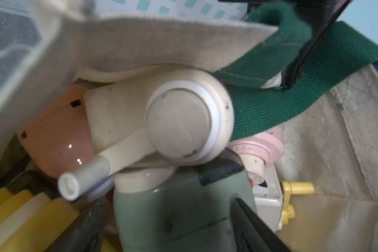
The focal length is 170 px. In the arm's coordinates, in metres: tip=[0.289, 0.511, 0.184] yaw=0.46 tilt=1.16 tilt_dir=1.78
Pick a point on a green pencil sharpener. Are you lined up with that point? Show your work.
Green pencil sharpener: at (179, 226)
Where the gripper would land if lowered vertically: (169, 214)
Offset right in the image ~ 0.008 m
Offset up in the image ~ -0.005 m
Image right, in the arm's axes = (cos(yaw), sin(yaw)) = (cos(0.46), sin(0.46)) = (0.896, 0.444)
Image up, in the arm's axes = (-sin(yaw), cos(yaw)) = (-0.444, 0.896)
Move = offset right * image right + offset up * image up = 0.008 * (0.896, 0.444) + (-0.005) * (-0.444, 0.896) = (0.009, -0.001) m
New position = tip + move = (0.289, 0.511) + (0.009, -0.001) = (0.298, 0.510) m
Distance to move = sqrt(0.009**2 + (-0.001)**2) = 0.009 m
Lined up (within 0.02 m)? 0.009 < 0.02, so yes
